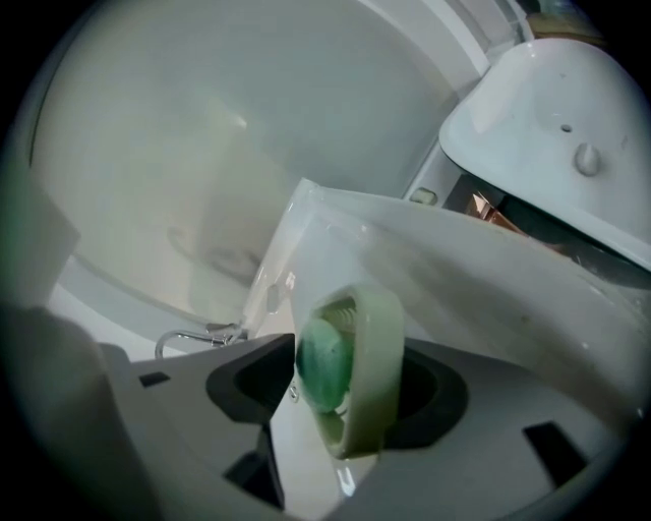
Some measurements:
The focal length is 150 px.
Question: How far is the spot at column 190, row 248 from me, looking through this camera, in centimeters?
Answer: About 41.1 cm

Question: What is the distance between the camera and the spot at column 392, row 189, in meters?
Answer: About 0.509 m

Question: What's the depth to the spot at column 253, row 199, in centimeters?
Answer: About 40.9 cm

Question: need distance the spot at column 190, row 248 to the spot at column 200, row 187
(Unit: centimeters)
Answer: About 20.7 cm

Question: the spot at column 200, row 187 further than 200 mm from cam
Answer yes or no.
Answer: Yes

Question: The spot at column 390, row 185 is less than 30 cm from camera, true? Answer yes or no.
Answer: No

